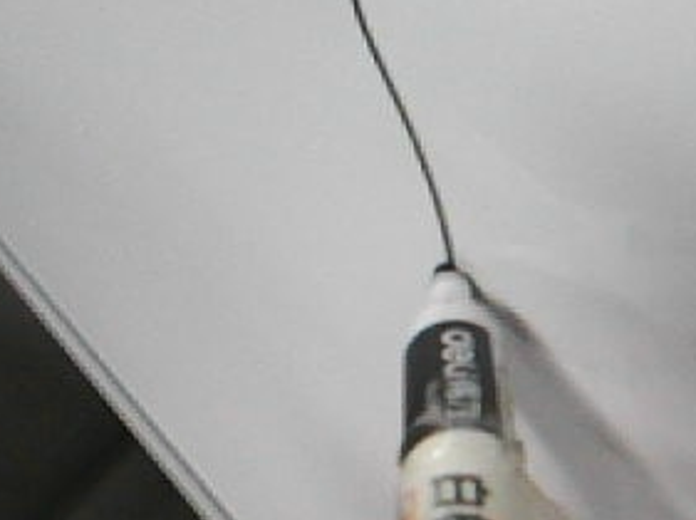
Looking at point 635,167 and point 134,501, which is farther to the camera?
point 134,501

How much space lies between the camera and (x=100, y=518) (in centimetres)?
131.0

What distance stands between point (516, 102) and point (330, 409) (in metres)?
0.119

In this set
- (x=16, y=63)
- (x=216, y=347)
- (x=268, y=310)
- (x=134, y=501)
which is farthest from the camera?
(x=134, y=501)

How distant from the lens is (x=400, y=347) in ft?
0.755

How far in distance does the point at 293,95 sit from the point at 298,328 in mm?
61

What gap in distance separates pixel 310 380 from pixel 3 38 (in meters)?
0.141

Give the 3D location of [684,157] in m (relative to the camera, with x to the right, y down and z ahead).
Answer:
(0.041, -0.013, 0.146)

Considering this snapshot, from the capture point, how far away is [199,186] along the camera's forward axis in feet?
0.916

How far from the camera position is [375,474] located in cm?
26.6

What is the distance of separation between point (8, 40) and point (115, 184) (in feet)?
0.176

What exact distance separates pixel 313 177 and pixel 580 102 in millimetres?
82

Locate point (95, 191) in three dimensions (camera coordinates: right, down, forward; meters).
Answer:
(-0.068, -0.018, 0.344)

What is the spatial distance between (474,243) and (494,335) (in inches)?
0.84

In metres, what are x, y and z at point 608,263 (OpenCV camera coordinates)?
(0.036, 0.000, 0.167)

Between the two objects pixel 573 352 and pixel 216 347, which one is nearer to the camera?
pixel 573 352

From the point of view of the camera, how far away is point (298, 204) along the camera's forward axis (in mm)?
241

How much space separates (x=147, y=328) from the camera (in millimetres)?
361

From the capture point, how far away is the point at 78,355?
432mm

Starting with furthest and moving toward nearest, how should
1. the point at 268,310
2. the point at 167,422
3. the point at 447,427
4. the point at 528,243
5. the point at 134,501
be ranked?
the point at 134,501
the point at 167,422
the point at 268,310
the point at 528,243
the point at 447,427

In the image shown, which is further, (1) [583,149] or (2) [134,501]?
(2) [134,501]

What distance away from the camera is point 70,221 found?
0.374m

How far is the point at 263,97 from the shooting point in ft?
0.768
